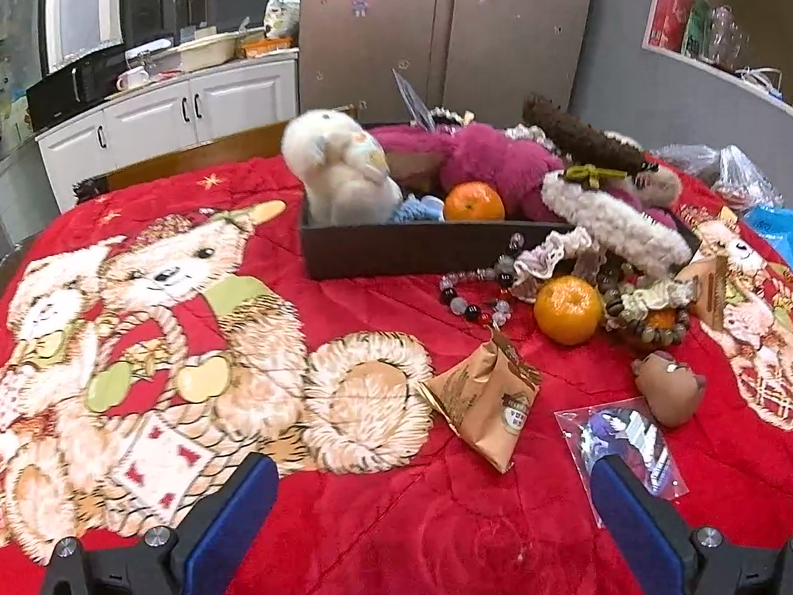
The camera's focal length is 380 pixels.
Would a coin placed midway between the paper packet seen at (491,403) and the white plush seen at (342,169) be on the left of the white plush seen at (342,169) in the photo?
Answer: No.
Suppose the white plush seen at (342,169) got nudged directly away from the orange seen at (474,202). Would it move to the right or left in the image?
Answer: Left.
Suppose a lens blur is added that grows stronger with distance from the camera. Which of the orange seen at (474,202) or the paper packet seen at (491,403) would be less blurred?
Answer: The paper packet.
